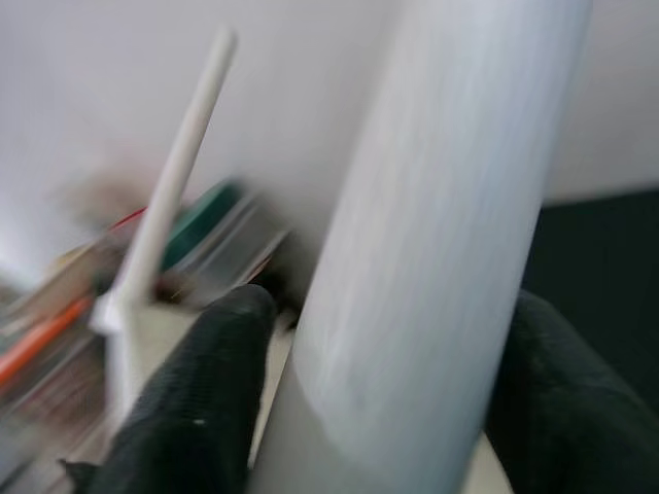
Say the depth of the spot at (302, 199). 82.8 cm
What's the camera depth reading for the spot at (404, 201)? 6.8 cm
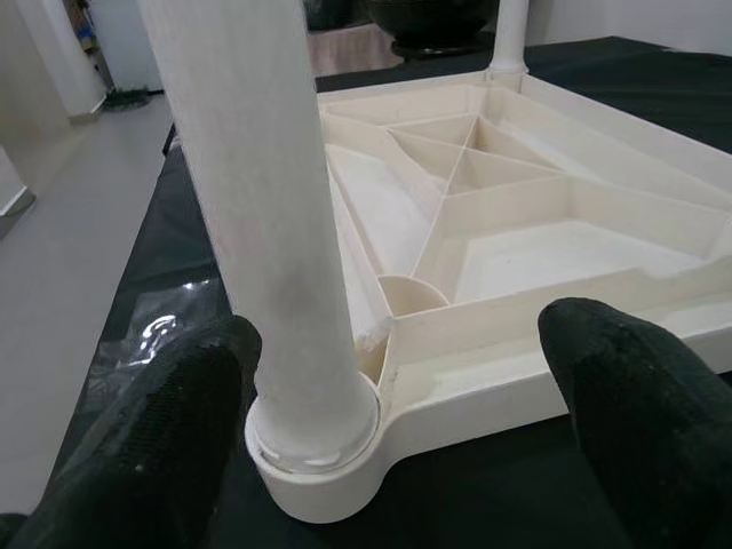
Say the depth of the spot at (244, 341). 9.3 cm
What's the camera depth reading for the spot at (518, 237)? 30.2 cm
